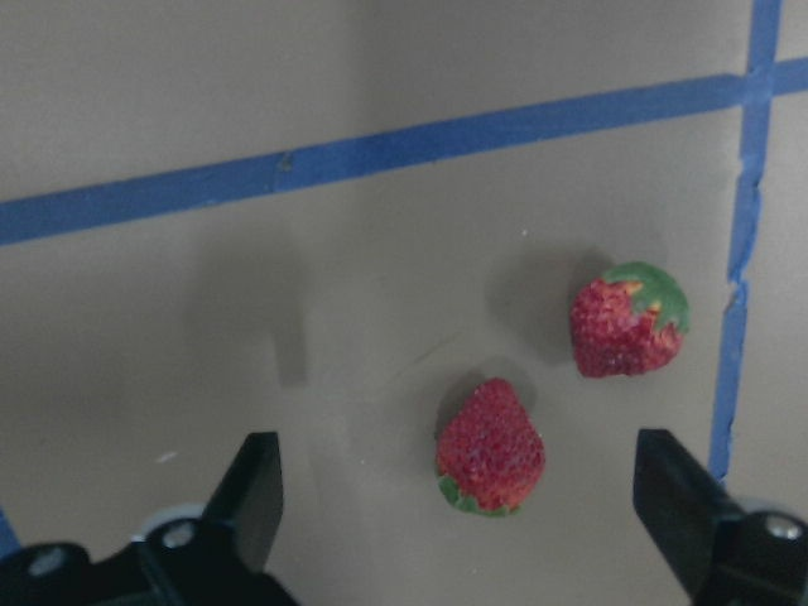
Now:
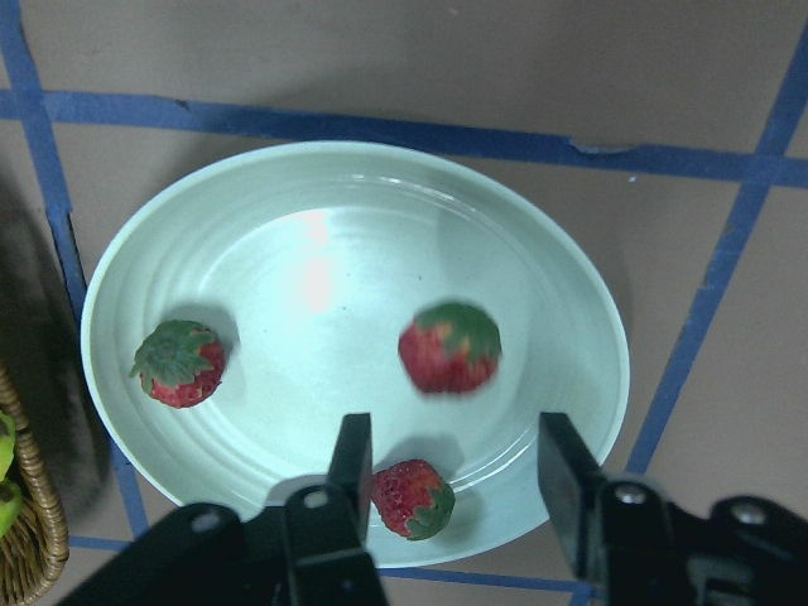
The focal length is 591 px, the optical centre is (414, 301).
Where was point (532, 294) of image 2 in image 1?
out of view
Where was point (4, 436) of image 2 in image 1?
out of view
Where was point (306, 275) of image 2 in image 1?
out of view
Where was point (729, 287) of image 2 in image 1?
out of view
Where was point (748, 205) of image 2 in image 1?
out of view
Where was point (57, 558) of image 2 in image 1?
out of view
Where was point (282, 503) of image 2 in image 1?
on the gripper
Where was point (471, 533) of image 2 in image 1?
out of view
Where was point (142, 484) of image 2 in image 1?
out of view
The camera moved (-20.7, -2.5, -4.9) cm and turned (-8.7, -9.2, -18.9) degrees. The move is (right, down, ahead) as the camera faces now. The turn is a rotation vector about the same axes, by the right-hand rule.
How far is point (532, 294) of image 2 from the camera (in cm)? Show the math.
Match in image 1: out of view, so can't triangulate
Depth by eye: about 20.4 cm
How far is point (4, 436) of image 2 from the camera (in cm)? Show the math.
Match in image 1: out of view, so can't triangulate
Depth by eye: about 19.8 cm
